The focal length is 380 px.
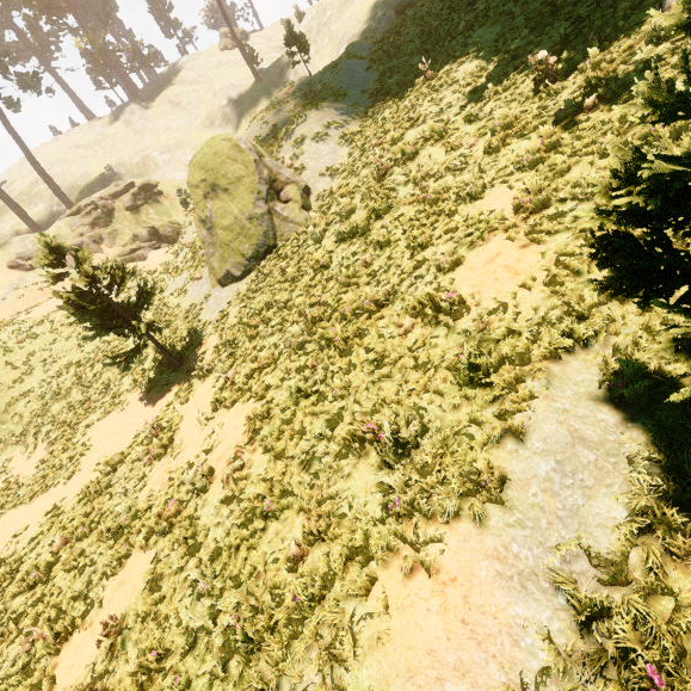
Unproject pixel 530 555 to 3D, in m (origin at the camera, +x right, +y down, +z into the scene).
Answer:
(1.73, 1.96, 3.62)

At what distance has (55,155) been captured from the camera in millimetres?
59031

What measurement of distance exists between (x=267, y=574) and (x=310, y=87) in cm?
2541

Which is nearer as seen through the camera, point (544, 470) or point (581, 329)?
point (544, 470)

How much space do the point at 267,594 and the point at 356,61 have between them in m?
26.1

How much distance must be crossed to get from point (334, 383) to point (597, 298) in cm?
429

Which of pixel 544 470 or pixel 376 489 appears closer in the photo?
pixel 544 470

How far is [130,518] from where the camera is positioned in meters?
8.74

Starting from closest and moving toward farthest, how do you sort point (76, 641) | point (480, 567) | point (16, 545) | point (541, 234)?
point (480, 567) → point (541, 234) → point (76, 641) → point (16, 545)

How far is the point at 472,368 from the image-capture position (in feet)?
16.7

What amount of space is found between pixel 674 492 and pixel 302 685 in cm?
413

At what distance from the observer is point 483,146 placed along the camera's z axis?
9252 millimetres

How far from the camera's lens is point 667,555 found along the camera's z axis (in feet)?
10.6

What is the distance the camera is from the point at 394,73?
1824cm

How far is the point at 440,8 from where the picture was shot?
68.5 feet

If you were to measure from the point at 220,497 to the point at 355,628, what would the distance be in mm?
3784

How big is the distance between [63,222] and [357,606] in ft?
143

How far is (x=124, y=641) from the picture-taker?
641 cm

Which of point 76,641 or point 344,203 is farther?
point 344,203

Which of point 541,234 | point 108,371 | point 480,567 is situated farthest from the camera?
point 108,371

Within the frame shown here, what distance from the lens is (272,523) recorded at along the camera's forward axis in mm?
5928

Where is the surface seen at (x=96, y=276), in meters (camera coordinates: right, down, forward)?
(-8.40, -2.36, 12.85)

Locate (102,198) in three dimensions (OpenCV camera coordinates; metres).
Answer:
(-23.12, -14.01, 36.06)
